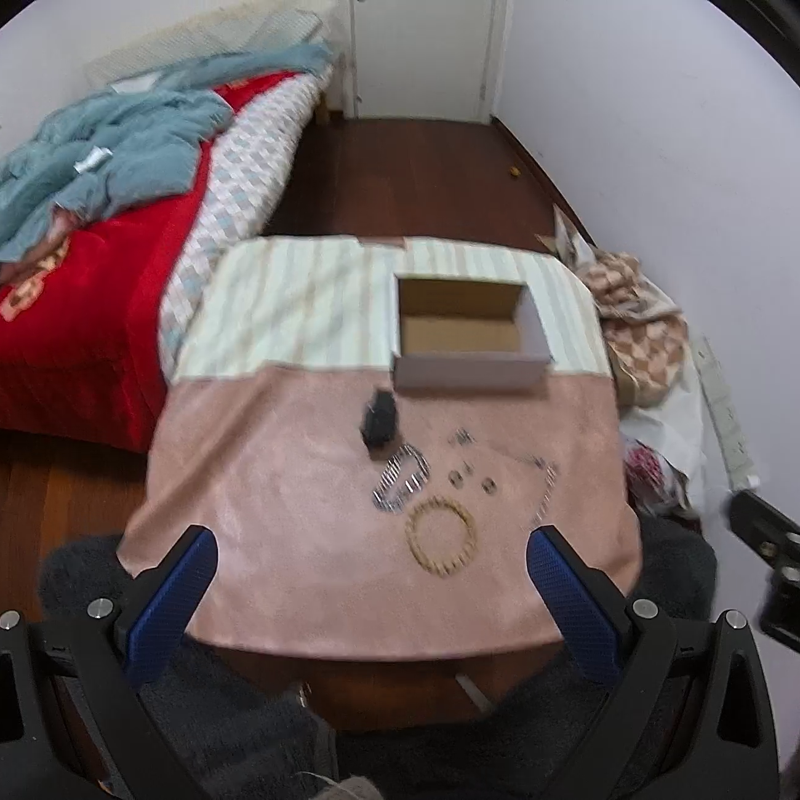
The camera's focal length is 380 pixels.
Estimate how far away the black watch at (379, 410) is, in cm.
40.5
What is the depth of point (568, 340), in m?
0.47
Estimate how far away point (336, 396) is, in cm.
43.8
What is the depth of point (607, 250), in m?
1.08
